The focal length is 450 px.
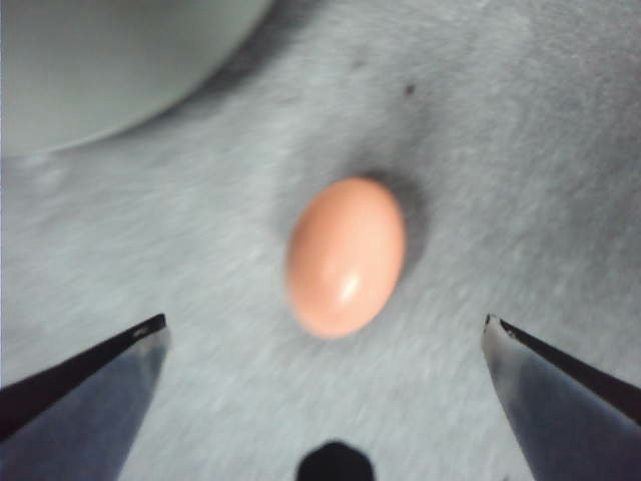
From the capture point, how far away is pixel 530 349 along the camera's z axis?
10.9cm

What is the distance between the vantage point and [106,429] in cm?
9.8

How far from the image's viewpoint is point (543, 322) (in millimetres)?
185

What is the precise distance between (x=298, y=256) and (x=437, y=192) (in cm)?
6.5

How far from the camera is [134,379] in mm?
107

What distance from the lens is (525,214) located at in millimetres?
185

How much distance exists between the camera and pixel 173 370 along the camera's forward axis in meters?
0.205

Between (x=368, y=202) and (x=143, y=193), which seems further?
(x=143, y=193)

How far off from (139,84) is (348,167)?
8.5 cm

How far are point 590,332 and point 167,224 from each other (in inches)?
7.25

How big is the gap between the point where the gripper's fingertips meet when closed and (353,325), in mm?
36

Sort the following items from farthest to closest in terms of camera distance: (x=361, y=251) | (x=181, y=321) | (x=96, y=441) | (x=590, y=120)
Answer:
(x=181, y=321) → (x=590, y=120) → (x=361, y=251) → (x=96, y=441)

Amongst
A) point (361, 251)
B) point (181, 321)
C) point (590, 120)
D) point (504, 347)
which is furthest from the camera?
point (181, 321)

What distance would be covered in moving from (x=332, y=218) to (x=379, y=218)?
0.017 m

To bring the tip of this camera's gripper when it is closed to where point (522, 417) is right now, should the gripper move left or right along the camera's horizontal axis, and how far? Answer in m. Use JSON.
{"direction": "right", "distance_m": 0.048}

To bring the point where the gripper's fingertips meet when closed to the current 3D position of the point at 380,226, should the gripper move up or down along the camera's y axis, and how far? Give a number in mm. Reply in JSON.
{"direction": "up", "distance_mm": 30}

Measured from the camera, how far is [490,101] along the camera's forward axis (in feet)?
0.608

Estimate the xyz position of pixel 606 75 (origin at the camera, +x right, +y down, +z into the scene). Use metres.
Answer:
(0.110, -0.065, 0.180)

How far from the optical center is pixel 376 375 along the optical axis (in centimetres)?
19.4

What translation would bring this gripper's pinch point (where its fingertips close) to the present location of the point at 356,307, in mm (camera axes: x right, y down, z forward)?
(10, -1, 29)

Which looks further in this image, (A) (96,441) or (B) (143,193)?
(B) (143,193)

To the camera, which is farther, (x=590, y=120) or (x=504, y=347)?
(x=590, y=120)

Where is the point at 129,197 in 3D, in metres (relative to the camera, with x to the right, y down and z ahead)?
(-0.090, -0.019, 0.205)

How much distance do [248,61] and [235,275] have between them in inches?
3.68

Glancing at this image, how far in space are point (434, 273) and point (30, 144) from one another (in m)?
0.163

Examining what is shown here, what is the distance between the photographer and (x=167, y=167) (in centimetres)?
20.3

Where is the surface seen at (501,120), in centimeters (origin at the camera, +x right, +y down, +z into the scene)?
(7.0, -4.8, 18.5)
